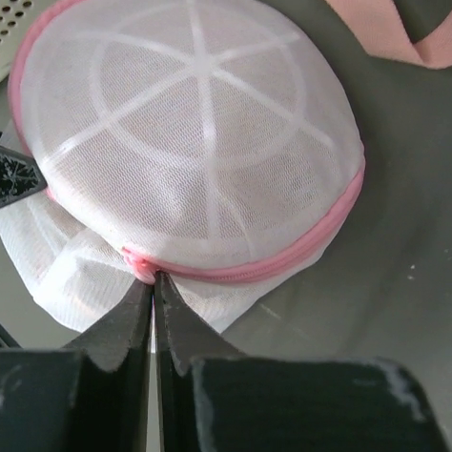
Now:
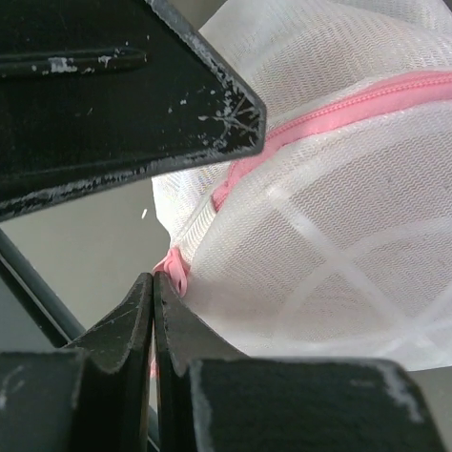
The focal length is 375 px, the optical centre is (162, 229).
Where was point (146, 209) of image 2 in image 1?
hidden
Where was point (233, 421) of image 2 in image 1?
on the gripper
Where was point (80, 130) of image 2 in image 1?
moved
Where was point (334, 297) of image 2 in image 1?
hidden
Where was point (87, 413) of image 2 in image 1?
on the gripper
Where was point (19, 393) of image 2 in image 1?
on the gripper
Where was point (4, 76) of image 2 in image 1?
moved
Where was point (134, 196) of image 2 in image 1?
hidden
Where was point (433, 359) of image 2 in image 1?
hidden
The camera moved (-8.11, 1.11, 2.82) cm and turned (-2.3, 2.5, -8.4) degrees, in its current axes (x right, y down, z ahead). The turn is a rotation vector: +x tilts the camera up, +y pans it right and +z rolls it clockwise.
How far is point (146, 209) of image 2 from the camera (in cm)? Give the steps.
Same point in image 1: hidden, so can't triangulate
Estimated depth ≈ 28.4 cm
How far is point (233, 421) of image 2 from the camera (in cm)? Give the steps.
Same point in image 1: it moves with the camera, so can't triangulate
Estimated depth ≈ 3.0 cm
